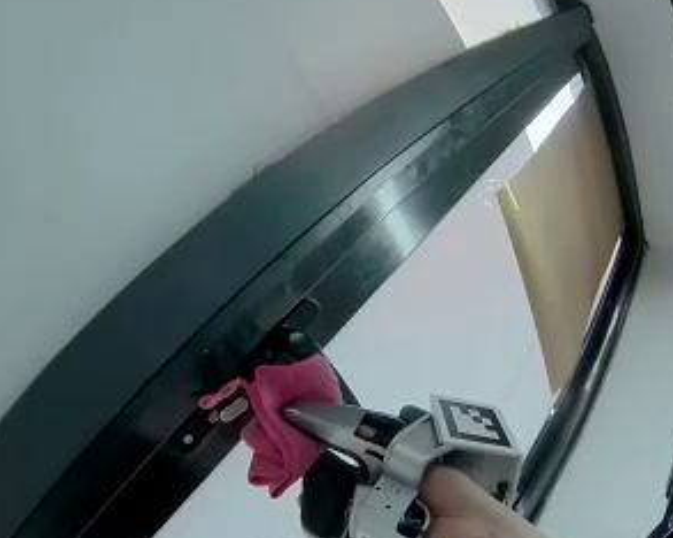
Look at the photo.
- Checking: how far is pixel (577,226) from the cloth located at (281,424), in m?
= 0.873
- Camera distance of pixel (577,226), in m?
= 0.801
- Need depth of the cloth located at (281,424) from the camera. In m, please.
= 0.280
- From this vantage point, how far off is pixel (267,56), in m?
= 0.384
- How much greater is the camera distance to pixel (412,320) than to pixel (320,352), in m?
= 0.144
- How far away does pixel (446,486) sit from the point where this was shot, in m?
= 0.209
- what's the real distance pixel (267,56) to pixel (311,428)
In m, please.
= 0.401
